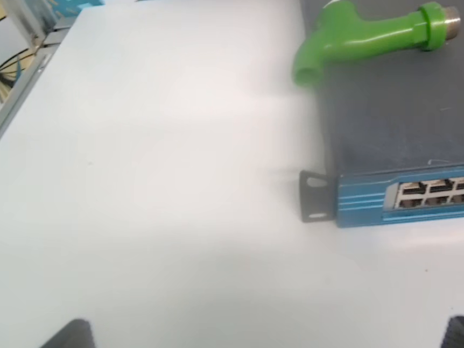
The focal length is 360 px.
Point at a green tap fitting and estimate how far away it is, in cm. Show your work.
Pixel: (365, 41)
Edge pixels: (299, 50), (443, 7)
Apparent span = sqrt((443 - 299)^2 + (50 - 7)^2) = 150 px
Actual span ≈ 9.0 cm
Depth = focal length * actual span / apparent span = 360 * 9.0 / 150 = 21.6 cm
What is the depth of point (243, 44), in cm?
34.2
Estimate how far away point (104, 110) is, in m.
0.309
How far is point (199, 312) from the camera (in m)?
0.194
